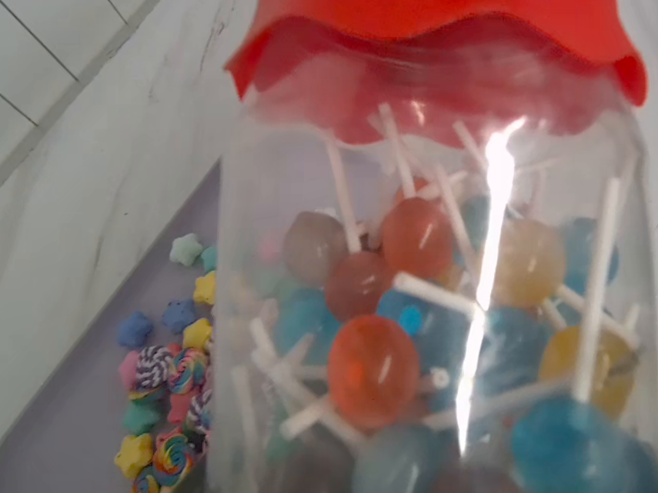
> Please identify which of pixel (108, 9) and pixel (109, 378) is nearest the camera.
Pixel (109, 378)
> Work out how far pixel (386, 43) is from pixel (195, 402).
Roughly 328 mm
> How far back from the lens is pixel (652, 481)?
Roughly 59 mm
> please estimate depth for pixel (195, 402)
Roughly 357 mm
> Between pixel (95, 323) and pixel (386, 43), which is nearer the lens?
Pixel (386, 43)
